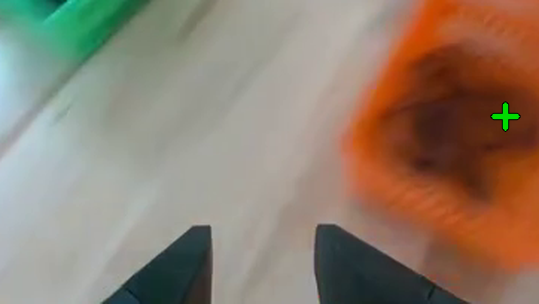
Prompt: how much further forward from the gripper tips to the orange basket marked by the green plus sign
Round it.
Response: ~17 cm.

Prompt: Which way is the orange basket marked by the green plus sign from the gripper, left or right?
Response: Right.

